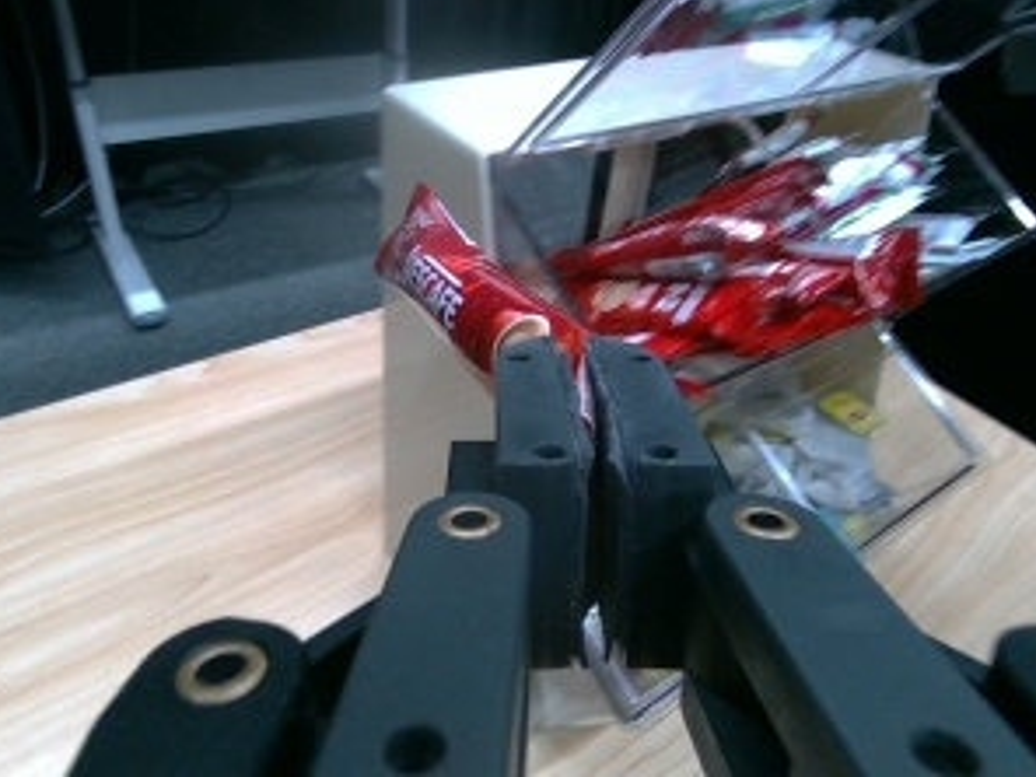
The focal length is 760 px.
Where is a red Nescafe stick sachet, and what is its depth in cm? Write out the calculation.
Pixel: (484, 309)
Opposite edges: (445, 330), (500, 270)
Apparent span = sqrt((500 - 445)**2 + (330 - 270)**2) = 81 px
Actual span ~ 1.5 cm
Distance from the camera = focal length * actual span / apparent span = 760 * 1.5 / 81 = 14.1 cm
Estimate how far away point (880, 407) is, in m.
0.43
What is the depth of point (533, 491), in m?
0.08
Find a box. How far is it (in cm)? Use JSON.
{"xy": [792, 47], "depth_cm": 23.4}
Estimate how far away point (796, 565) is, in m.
0.07
